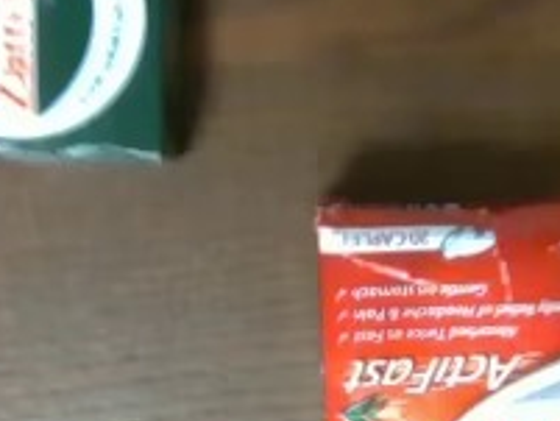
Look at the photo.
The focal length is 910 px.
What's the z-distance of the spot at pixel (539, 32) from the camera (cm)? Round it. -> 23 cm.
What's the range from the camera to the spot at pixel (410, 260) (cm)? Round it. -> 20 cm.
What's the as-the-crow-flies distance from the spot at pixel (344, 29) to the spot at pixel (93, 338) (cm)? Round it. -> 10 cm.
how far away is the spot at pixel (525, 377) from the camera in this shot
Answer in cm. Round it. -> 20 cm.
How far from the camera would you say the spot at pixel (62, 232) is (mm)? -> 245 mm.
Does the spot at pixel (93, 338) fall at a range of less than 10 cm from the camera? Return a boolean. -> False
